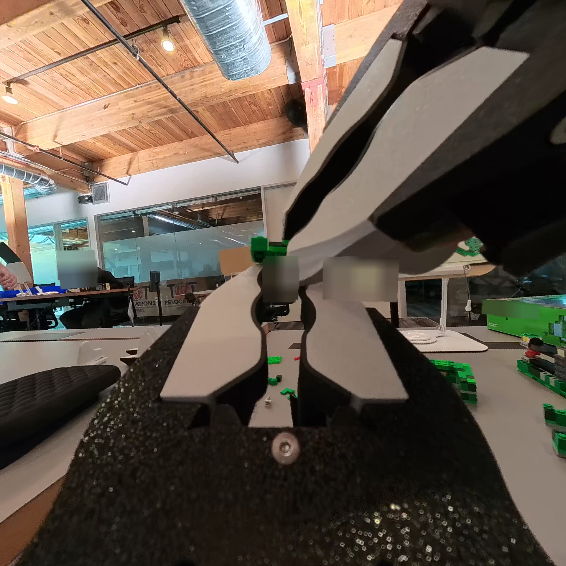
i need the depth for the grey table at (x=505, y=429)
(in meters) 0.252 m
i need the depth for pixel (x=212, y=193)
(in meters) 4.377 m
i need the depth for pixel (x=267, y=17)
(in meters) 2.395 m
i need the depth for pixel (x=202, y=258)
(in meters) 4.573 m
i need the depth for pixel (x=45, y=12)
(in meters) 1.882 m
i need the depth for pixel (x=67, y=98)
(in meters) 3.195 m
